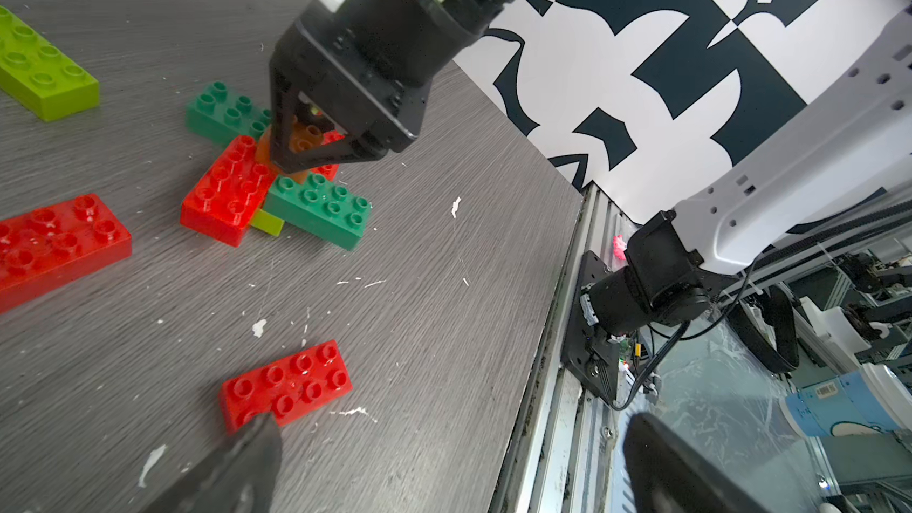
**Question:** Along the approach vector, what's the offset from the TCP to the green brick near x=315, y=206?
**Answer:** About 16.3 centimetres.

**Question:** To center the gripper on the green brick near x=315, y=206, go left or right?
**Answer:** Left for the green brick near x=315, y=206.

